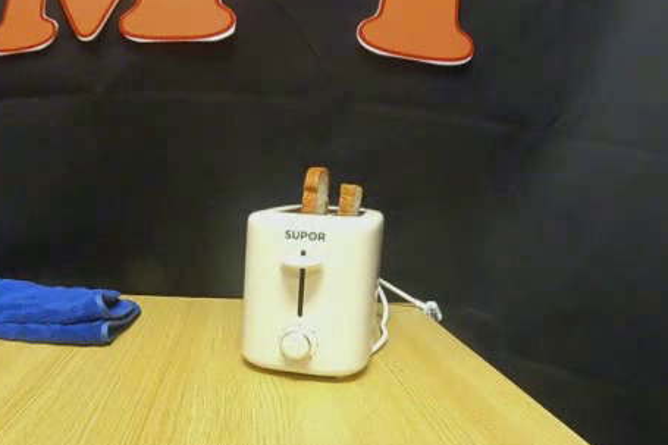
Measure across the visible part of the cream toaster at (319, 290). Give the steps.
Real span ≈ 12.5 cm
Endpoints: (244, 290), (378, 290)
Span in the image = 378 − 244 = 134 px
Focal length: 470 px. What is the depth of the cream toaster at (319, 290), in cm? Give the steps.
Distance from the camera = focal length × real span ÷ span in the image = 470 × 12.5 ÷ 134 = 43.8 cm
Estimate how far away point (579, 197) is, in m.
0.581
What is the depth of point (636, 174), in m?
0.501
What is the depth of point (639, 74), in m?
0.466
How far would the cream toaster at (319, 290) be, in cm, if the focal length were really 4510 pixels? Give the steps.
Distance from the camera = focal length × real span ÷ span in the image = 4510 × 12.5 ÷ 134 = 420.7 cm
